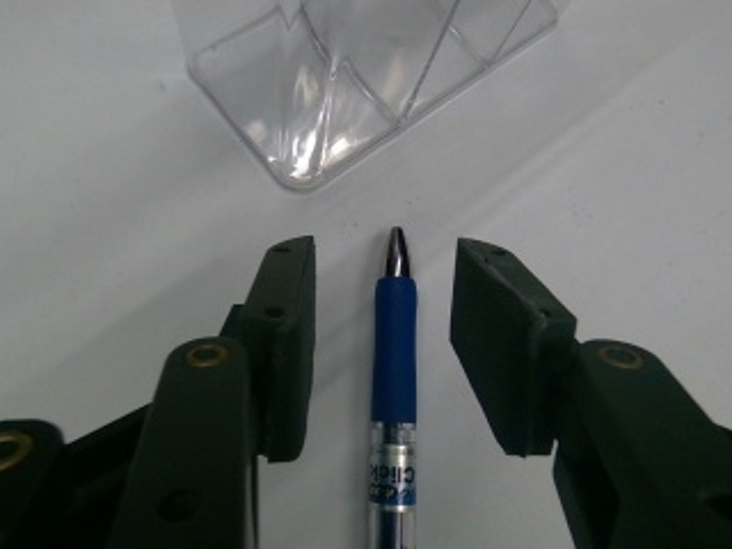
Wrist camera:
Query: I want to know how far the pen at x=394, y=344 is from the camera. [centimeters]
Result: 12.7 centimeters
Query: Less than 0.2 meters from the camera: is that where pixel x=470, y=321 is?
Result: Yes
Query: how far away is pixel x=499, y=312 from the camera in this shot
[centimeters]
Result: 8.7 centimeters
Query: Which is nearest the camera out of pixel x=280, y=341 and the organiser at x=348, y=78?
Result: Pixel x=280, y=341
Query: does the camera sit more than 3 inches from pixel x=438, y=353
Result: Yes
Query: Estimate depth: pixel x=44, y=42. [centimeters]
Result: 14.6 centimeters
